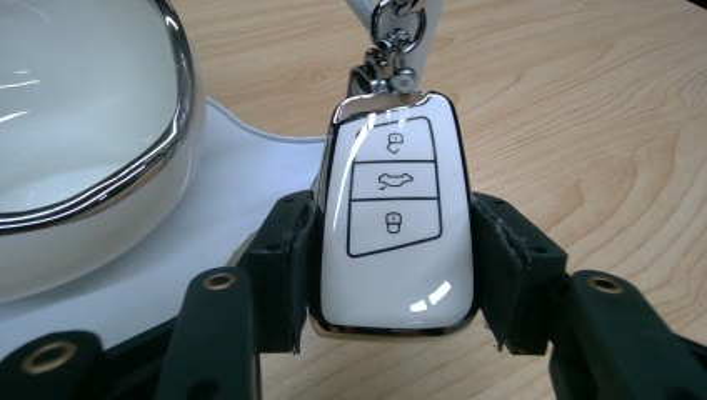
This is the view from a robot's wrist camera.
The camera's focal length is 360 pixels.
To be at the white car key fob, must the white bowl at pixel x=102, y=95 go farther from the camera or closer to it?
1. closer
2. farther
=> 1.
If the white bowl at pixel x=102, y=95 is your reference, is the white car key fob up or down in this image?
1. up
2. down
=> 2.
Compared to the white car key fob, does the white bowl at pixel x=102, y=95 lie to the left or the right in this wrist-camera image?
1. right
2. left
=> 2.
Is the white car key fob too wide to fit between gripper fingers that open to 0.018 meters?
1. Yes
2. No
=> 1.
